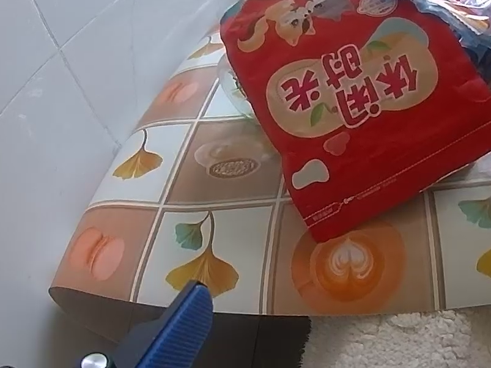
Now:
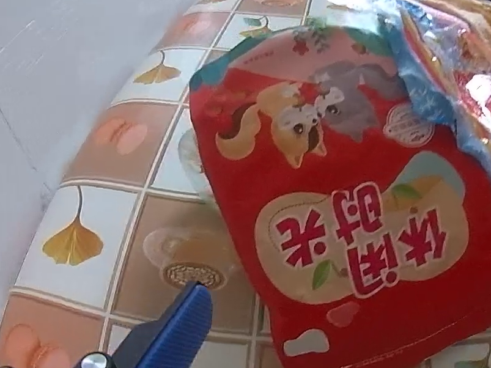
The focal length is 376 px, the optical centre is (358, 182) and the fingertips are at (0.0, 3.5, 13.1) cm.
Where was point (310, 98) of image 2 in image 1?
[302, 4]
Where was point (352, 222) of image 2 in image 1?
[338, 73]
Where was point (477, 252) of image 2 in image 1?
[449, 85]
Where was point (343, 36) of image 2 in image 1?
out of view
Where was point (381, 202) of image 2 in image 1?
[359, 55]
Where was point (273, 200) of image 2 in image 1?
[278, 70]
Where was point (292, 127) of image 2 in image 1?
[290, 22]
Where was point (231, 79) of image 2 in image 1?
[246, 7]
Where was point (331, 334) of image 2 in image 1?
[329, 162]
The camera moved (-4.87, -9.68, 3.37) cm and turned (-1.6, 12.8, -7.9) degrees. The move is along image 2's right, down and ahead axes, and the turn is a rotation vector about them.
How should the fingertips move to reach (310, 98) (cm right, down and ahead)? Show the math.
Match in image 1: (302, 4)
Lens distortion: too large to triangulate
Depth: about 19.2 cm
Right of the camera = (x - centre x) * depth / focal length = (310 - 358) * 19.2 / 376 = -2.5 cm
Down from the camera = (y - centre y) * depth / focal length = (98 - 182) * 19.2 / 376 = -4.3 cm
From the fingertips = (right, down, depth) - fingertips = (-2.5, -4.3, 19.2) - (0.0, 3.5, 13.1) = (-2.5, -7.8, 6.1) cm
Would closing now pinch that exact spot? no
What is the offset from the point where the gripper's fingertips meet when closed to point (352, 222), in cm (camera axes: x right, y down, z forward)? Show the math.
Match in image 1: (338, 73)
Lens distortion: small
Corrected for the turn = (338, 73) rotated by (1.6, -12.8, 7.9) degrees = (268, 50)
Disparity in y = 50 - 222 = -172 px
Pixels from centre = 50 - 182 = -132 px
Depth = (focal length * move down - pixels from centre * move ahead) / disparity = (376 * (-9.68) - (-132) * 3.37) / (-172) = (-3639.68 - (-444.84)) / (-172) = -3194.84 / (-172) = 18.6 cm
Right of the camera = (x - centre x) * depth / focal length = (352 - 358) * 18.6 / 376 = -0.3 cm
Down from the camera = (y - centre y) * depth / focal length = (222 - 182) * 18.6 / 376 = 2.0 cm
From the fingertips = (right, down, depth) - fingertips = (-0.3, 2.0, 18.6) - (0.0, 3.5, 13.1) = (-0.3, -1.5, 5.5) cm
Would closing now pinch that exact spot? no
